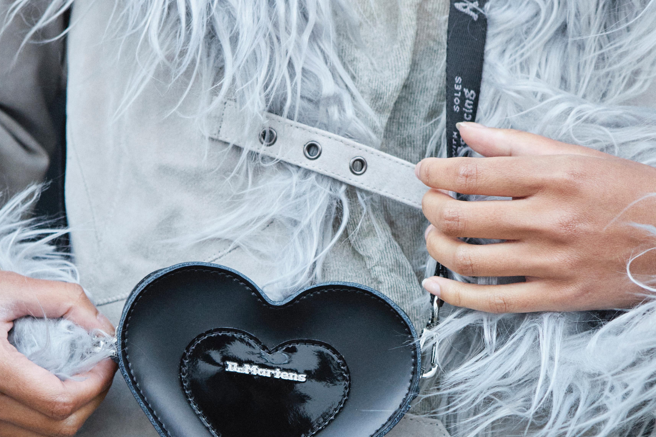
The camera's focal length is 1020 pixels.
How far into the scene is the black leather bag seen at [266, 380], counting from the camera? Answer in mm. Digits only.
612
